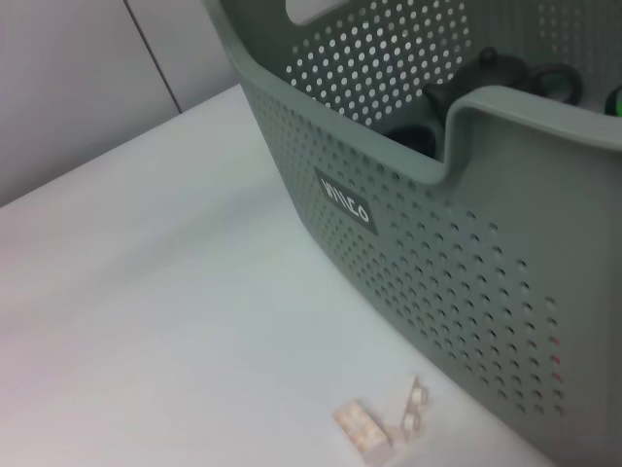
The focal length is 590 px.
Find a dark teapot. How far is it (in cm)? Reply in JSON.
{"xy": [493, 68], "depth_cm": 44.7}
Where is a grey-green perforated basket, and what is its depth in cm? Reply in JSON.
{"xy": [484, 248], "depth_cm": 19.7}
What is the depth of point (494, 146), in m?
0.158
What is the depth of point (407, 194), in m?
0.222
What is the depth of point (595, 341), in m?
0.176
